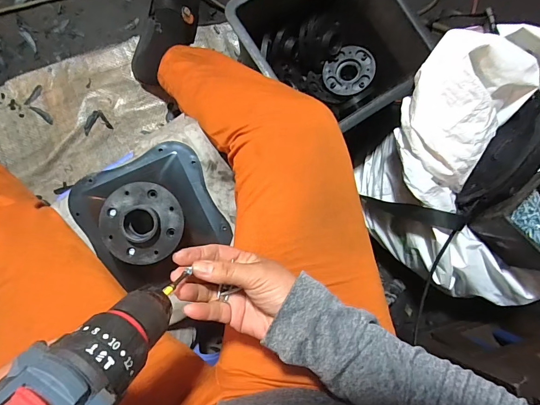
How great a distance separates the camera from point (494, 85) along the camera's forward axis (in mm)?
494

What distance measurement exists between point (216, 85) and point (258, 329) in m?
0.34

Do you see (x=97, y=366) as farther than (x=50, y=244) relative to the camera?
No

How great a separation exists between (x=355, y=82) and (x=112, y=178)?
47.3cm

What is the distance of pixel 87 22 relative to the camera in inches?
27.73

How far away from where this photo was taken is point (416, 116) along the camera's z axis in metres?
0.50

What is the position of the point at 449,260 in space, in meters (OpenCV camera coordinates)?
(0.295, 0.096, 0.572)

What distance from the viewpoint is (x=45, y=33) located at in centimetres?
68.3

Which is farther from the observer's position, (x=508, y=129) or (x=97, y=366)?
(x=508, y=129)

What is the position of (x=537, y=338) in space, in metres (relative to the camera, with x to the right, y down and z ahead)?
(0.486, 0.247, 0.642)

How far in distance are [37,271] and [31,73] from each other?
51.8 centimetres

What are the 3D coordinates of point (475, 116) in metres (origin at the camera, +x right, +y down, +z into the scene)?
(0.283, -0.119, 0.483)

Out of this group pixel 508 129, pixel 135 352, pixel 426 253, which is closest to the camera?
pixel 135 352

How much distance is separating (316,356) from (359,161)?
47.9cm

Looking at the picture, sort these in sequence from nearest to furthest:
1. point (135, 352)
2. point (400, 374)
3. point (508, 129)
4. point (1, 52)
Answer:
1. point (135, 352)
2. point (400, 374)
3. point (508, 129)
4. point (1, 52)

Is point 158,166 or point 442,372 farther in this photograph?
point 158,166

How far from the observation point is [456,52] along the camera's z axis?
46.4cm

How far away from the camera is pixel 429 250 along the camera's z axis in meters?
0.59

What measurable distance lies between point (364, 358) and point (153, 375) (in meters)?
0.24

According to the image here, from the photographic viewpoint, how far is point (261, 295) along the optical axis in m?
0.30

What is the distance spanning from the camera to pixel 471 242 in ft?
1.86

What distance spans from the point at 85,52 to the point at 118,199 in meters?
0.49

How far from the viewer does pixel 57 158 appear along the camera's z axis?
67.5cm
